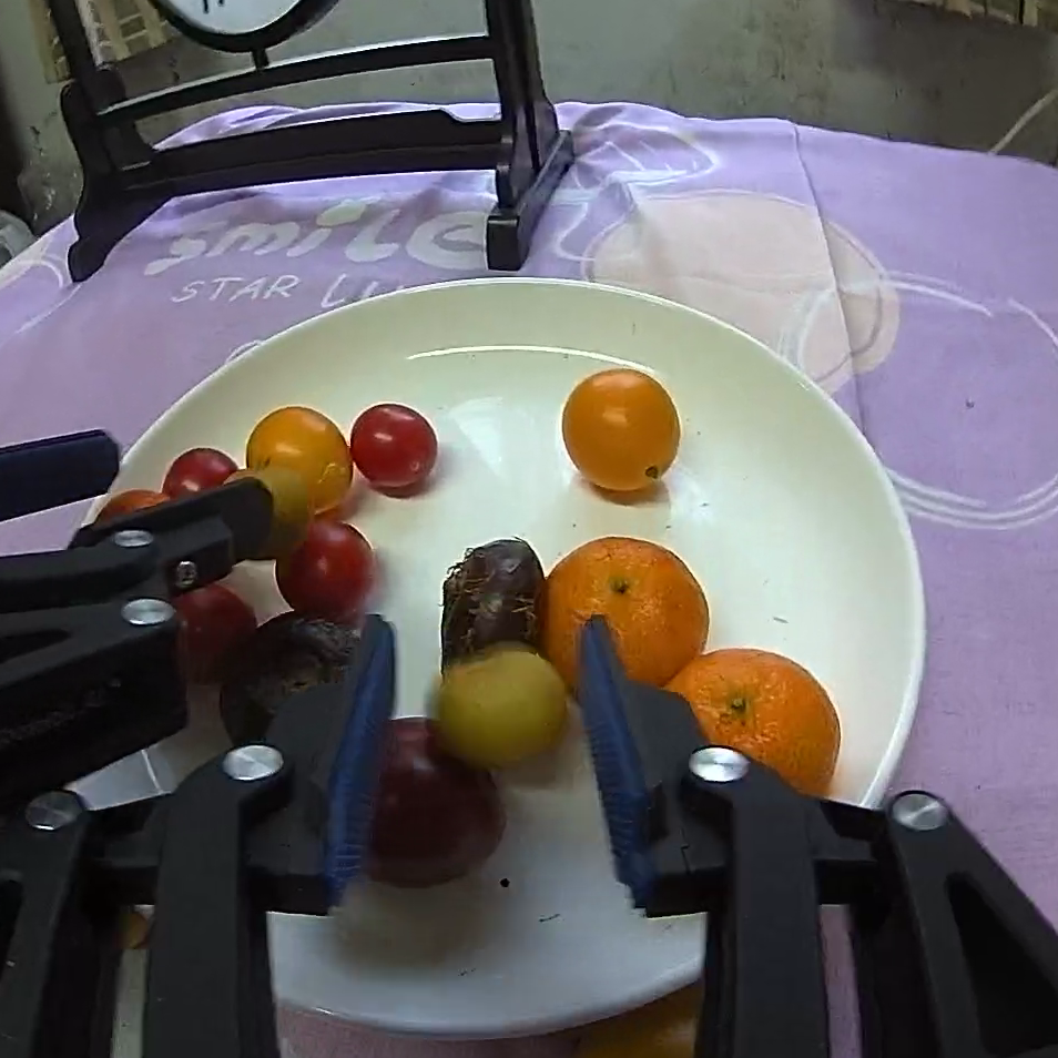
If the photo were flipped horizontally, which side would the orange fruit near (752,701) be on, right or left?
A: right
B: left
B
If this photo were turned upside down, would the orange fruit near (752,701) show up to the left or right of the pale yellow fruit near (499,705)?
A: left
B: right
A
